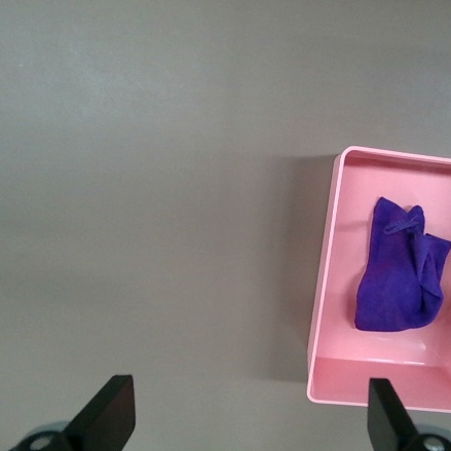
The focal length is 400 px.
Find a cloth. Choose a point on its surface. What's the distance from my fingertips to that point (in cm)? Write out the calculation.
Where the fingertips would meet: pixel (255, 386), depth ≈ 16.4 cm
Cloth: pixel (399, 271), depth ≈ 53.7 cm
Ahead = object depth - fingertip depth = 53.7 - 16.4 = 37.3 cm
Right of the fingertips ≈ 16.9 cm
Down from the fingertips ≈ -2.0 cm
Straight-line distance = √(ahead² + right² + down²) = √(37.3² + 16.9² + (-2.0)²) = 41.0 cm
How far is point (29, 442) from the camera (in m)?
0.104
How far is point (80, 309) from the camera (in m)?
0.575
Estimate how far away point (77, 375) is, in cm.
60.0
